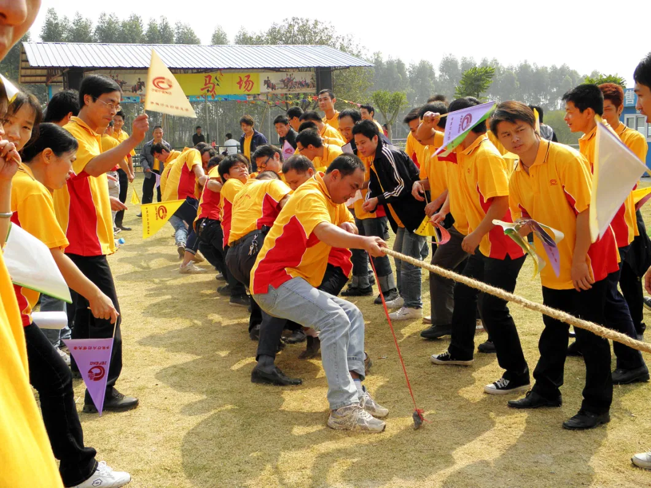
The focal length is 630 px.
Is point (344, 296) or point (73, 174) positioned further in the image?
point (344, 296)

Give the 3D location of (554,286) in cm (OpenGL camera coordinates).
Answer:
(139, -26, -379)

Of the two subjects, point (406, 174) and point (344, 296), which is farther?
point (344, 296)

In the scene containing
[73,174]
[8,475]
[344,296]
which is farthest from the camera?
[344,296]

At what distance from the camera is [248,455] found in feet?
12.0

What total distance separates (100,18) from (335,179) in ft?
255

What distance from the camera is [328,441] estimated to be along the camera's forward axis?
3805 millimetres

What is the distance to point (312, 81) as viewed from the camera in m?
23.8

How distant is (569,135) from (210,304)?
1689 inches

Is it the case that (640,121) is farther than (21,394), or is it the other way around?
(640,121)

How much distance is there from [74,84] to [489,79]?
53.6ft

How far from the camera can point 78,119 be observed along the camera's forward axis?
4.25 m

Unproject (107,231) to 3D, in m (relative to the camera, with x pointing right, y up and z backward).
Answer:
(-1.49, 0.09, -4.26)

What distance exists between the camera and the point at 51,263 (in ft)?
8.55

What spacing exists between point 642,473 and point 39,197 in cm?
342

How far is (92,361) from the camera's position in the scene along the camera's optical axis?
3691mm

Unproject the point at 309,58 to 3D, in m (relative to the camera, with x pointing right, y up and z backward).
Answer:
(-0.60, 7.14, -24.00)

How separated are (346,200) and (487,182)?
1000mm

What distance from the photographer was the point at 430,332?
5.65 metres

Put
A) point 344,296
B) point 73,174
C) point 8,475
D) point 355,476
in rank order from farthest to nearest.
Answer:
point 344,296 → point 73,174 → point 355,476 → point 8,475

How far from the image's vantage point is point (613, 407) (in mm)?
4035

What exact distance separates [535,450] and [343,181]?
2070 millimetres

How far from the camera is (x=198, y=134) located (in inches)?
773
